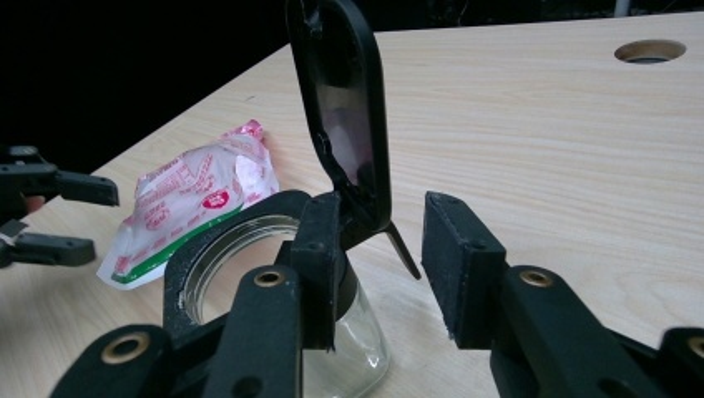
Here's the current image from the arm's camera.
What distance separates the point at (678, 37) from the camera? Roughly 32.6 cm
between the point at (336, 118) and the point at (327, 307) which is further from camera The point at (336, 118)
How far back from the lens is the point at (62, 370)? Roughly 24.3 cm
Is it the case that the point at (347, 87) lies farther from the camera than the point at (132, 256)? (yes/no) No
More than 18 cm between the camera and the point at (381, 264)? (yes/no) Yes
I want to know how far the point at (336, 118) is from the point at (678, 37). Roughly 38.7 cm
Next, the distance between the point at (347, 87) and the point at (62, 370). Roughly 28.9 cm
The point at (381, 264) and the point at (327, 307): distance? Roughly 16.0 cm
